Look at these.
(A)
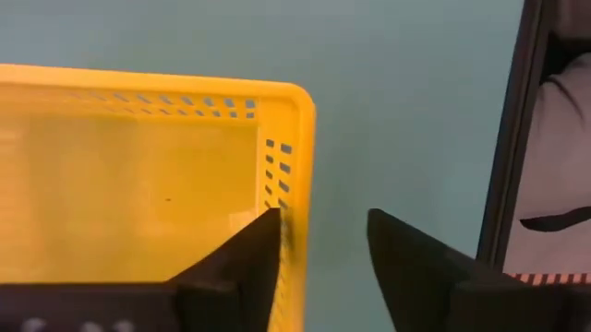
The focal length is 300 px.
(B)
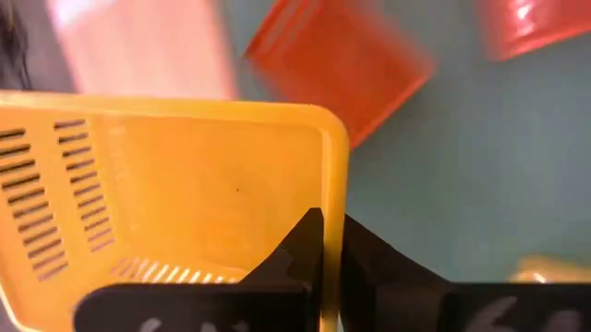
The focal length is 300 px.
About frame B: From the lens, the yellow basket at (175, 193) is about 17.0cm away.
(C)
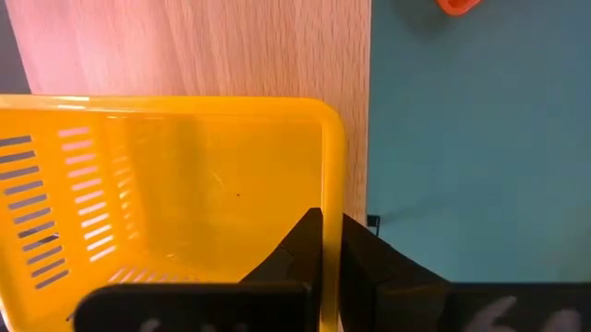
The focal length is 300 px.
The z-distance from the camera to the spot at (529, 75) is 23.9cm.
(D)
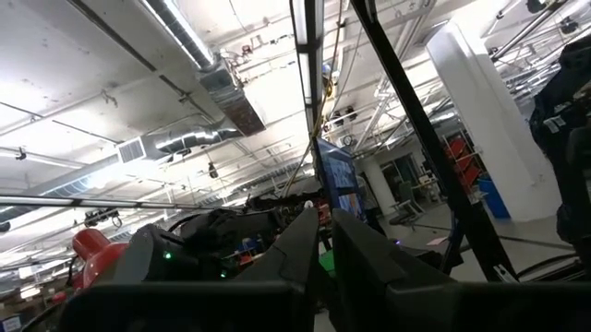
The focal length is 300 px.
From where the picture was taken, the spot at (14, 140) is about 255.6cm away.
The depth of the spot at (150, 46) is 217.7cm.
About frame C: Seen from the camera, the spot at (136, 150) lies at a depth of 17.9cm.
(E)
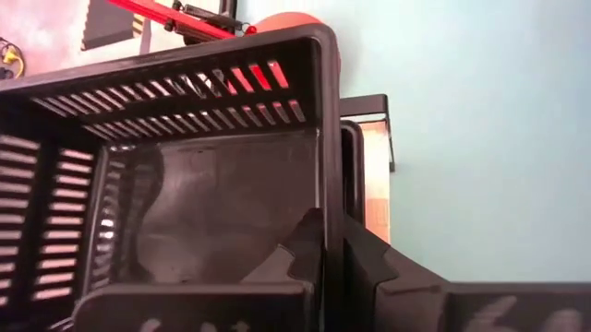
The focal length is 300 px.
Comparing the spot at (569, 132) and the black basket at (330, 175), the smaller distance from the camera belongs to the black basket at (330, 175).
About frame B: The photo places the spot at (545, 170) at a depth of 28.7cm.
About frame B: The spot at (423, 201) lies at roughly 34.1cm from the camera.
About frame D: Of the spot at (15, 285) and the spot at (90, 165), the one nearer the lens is the spot at (90, 165).
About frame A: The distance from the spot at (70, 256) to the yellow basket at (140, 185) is 4.9cm.
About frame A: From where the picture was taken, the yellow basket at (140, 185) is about 15.1cm away.
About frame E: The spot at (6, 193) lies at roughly 15.2cm from the camera.
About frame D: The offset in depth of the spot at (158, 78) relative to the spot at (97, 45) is 47.5cm.
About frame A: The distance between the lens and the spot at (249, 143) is 16.0cm.
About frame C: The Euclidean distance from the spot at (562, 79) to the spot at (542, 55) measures 2.4cm.
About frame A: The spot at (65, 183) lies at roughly 14.3cm from the camera.
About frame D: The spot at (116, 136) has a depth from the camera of 303.3cm.
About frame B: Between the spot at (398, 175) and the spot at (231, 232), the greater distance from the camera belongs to the spot at (398, 175).
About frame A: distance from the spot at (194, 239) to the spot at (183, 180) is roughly 3.4cm
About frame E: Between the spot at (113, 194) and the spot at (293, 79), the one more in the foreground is the spot at (293, 79).
